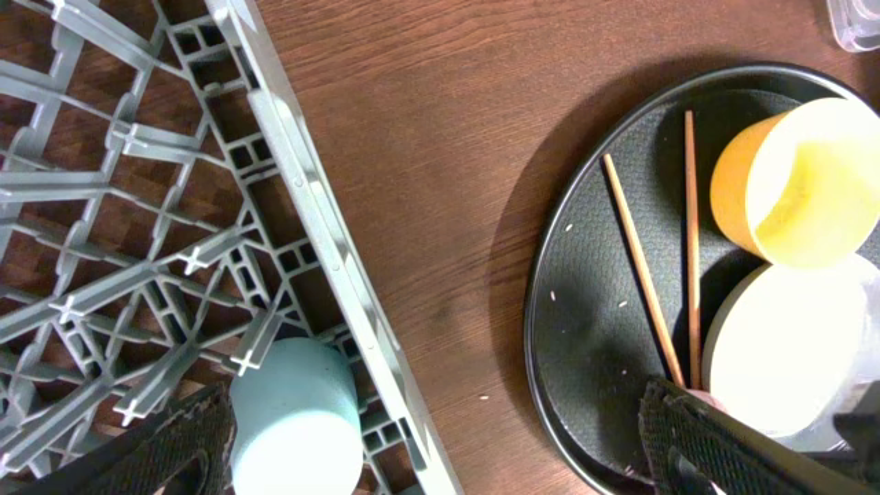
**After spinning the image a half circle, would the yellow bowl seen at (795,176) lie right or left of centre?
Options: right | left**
left

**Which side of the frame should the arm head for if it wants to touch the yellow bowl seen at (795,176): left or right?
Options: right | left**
right

